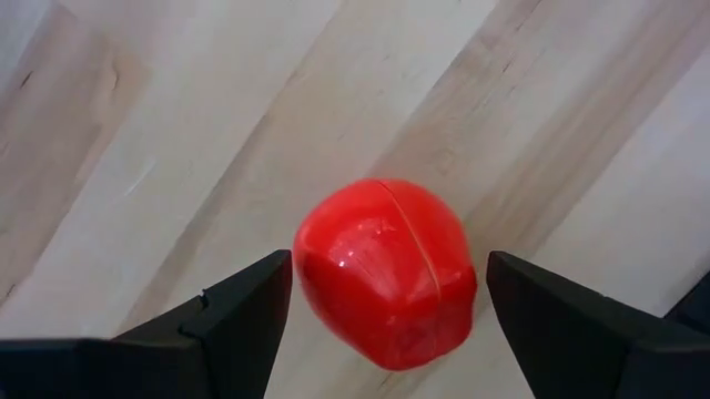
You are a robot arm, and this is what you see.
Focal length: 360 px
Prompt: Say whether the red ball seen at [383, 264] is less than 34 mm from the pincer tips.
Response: Yep

